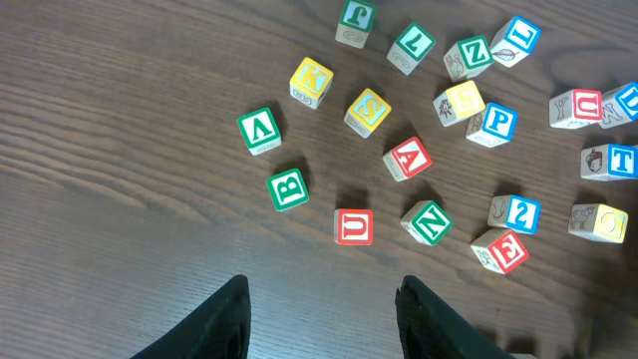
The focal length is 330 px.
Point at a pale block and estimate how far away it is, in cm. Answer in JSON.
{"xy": [599, 220], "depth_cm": 29.8}
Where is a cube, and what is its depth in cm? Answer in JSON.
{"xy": [311, 81], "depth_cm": 29.1}
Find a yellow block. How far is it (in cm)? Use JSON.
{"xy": [371, 109], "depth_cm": 29.3}
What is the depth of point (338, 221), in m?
0.279
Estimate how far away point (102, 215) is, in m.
0.293
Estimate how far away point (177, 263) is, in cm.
29.4
